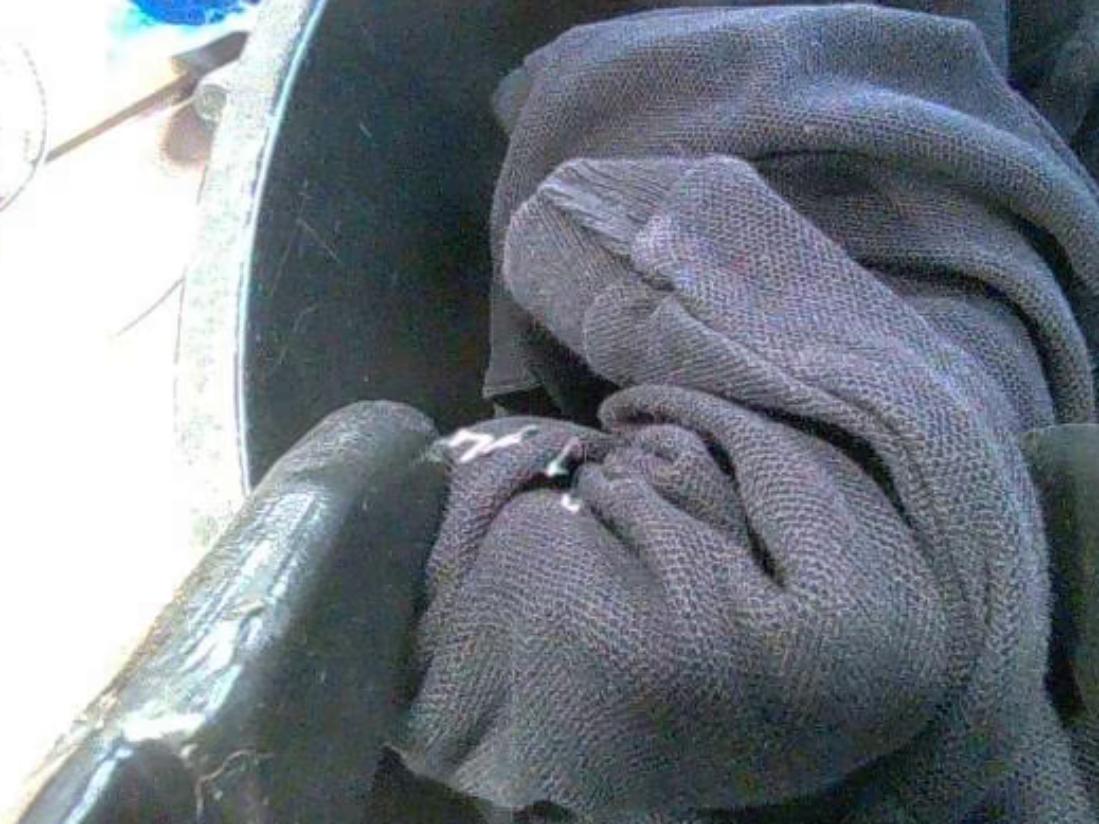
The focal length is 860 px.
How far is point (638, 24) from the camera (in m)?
0.133
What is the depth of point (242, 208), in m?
0.125
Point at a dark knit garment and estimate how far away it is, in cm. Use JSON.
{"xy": [733, 623], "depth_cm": 7.0}
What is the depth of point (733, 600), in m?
0.071
